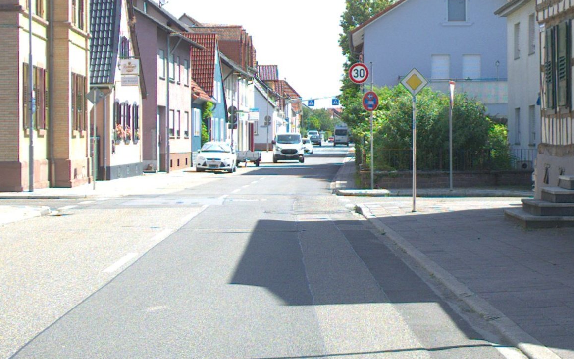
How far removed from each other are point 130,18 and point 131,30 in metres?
0.60

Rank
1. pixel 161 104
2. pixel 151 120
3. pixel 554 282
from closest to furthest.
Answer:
1. pixel 554 282
2. pixel 151 120
3. pixel 161 104

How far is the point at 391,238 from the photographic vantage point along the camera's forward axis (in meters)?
26.3

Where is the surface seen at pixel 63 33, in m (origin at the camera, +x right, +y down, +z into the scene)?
(-6.95, -4.51, 52.67)

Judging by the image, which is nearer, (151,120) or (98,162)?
(98,162)

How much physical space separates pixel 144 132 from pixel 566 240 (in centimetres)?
4570

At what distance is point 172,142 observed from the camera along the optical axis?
78.2 m

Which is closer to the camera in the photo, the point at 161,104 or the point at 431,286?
the point at 431,286

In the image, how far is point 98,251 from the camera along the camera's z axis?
74.6 feet

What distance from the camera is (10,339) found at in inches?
498

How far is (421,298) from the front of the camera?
1616cm

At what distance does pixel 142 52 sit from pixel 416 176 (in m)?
22.5

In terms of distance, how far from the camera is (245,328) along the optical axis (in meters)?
13.4

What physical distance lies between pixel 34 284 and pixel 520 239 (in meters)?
8.78

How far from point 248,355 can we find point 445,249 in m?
11.1

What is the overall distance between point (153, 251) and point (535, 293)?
767 cm

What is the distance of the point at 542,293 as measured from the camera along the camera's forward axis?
53.0 ft

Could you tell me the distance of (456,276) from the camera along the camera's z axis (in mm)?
18373

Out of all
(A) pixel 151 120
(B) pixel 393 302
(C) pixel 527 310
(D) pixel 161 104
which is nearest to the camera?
(C) pixel 527 310

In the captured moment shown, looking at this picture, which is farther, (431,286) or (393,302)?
(431,286)

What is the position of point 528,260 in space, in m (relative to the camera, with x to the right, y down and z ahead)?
(2.86, 0.95, 20.06)

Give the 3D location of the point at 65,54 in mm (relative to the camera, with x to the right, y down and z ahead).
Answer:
(-6891, -3865, 52760)

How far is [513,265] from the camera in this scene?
19.6 meters
